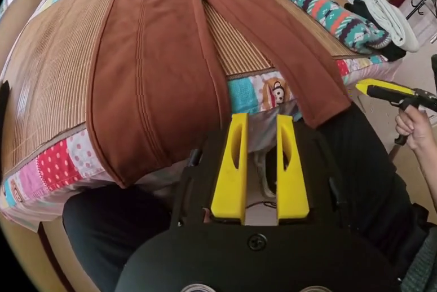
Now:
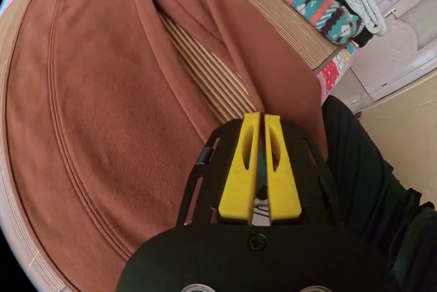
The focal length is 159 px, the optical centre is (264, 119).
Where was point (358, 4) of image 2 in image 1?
[385, 20]
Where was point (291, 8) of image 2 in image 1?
[314, 21]
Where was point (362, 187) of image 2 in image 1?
[353, 169]
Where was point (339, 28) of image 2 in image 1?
[353, 35]
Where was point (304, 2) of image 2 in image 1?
[324, 15]
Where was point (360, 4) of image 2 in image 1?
[386, 20]
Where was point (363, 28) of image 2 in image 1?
[390, 42]
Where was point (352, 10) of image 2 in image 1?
[379, 26]
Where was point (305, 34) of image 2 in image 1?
[319, 39]
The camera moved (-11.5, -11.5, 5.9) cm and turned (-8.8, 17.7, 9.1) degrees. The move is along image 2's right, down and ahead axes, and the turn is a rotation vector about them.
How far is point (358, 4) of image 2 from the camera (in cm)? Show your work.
Match in image 1: (385, 20)
Lens distortion: too large to triangulate
Depth: about 53.7 cm
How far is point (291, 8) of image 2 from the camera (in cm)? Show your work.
Match in image 1: (314, 21)
Lens distortion: too large to triangulate
Depth: about 41.6 cm
